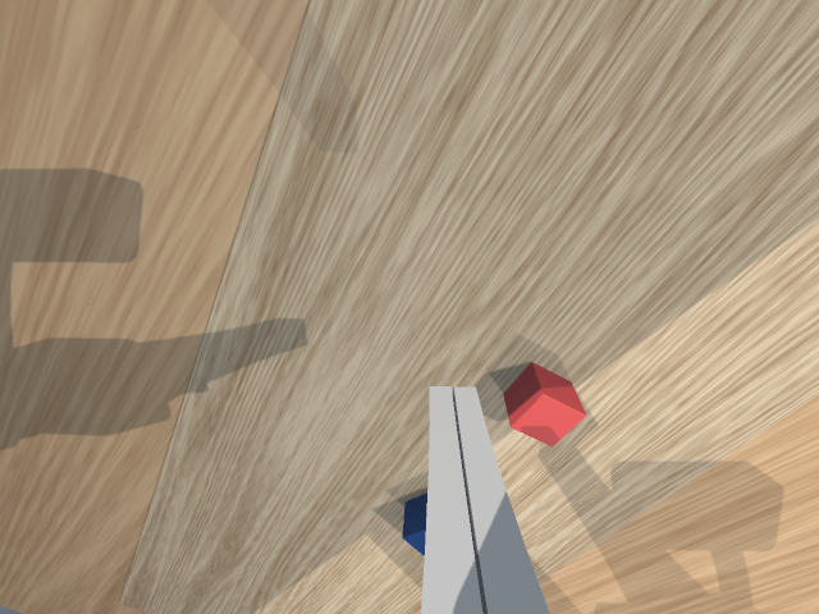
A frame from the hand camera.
<question>Lateral offset, tool tip to the cube seen at x=543, y=404?</question>
<answer>Right by 2 inches</answer>
<question>Lateral offset, tool tip to the spot at pixel x=248, y=125?</question>
<answer>Left by 3 inches</answer>
<question>Lateral offset, tool tip to the spot at pixel x=179, y=545?</question>
<answer>Left by 8 inches</answer>
